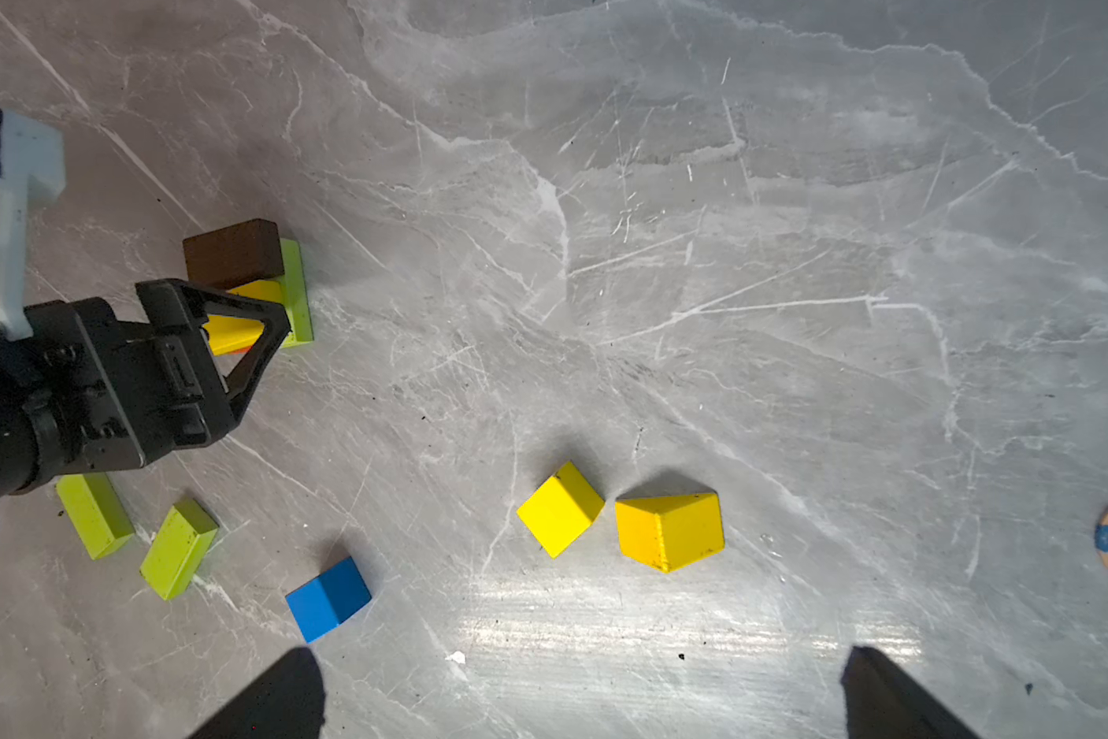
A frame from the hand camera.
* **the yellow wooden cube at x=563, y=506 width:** 1.5 inches
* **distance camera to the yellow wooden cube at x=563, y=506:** 10.5 inches
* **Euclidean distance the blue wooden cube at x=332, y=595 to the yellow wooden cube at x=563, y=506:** 6.3 inches
